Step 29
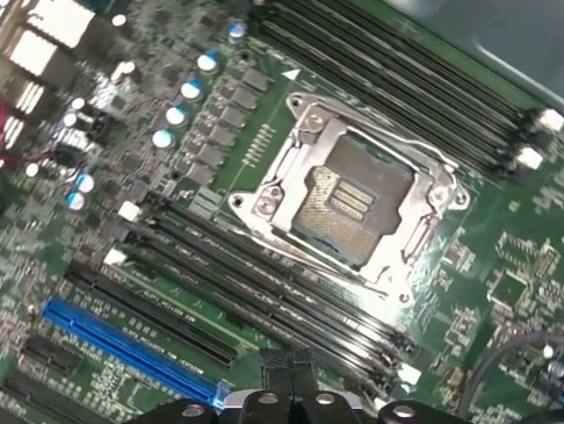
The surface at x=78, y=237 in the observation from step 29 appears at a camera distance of 21.8 cm.
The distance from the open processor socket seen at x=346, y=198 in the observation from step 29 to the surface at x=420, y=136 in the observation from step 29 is 4.8 cm.
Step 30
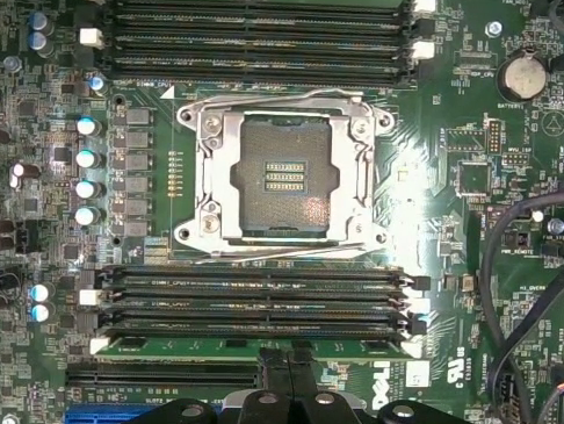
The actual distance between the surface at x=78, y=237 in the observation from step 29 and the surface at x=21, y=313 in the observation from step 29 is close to 4.6 cm.
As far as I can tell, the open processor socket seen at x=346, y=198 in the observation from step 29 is 22.4 cm from the camera.
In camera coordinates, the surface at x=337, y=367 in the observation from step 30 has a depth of 22.2 cm.
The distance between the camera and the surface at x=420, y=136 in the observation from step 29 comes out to 22.7 cm.
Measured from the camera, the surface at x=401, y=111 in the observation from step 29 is 22.4 cm away.
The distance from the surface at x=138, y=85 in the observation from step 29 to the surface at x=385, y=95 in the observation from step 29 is 12.0 cm.
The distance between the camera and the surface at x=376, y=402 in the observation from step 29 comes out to 21.6 cm.
